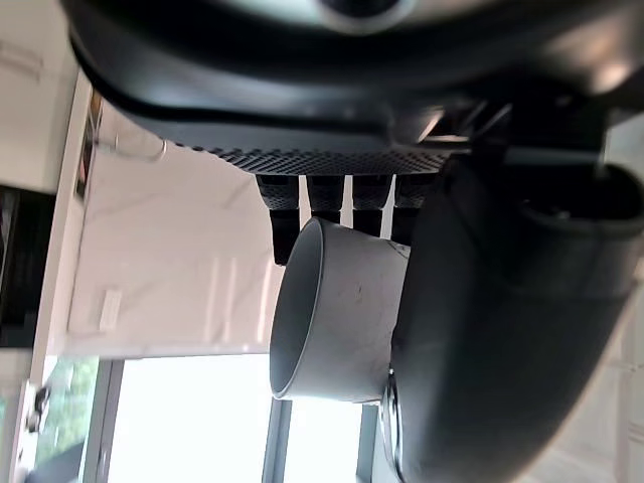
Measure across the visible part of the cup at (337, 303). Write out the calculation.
True size ≈ 6.3 cm
Edge pixels: (320, 397), (351, 229)
Size in the image = √((351 - 320)² + (397 - 229)²) = 171 px
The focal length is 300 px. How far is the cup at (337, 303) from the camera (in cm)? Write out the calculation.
Depth = focal length × true size / size in the image = 300 × 6.3 / 171 = 11.1 cm
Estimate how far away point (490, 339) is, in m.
0.05
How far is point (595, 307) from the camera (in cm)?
4.5
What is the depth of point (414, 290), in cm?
6.6
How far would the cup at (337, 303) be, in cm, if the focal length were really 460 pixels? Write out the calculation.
Depth = focal length × true size / size in the image = 460 × 6.3 / 171 = 16.9 cm
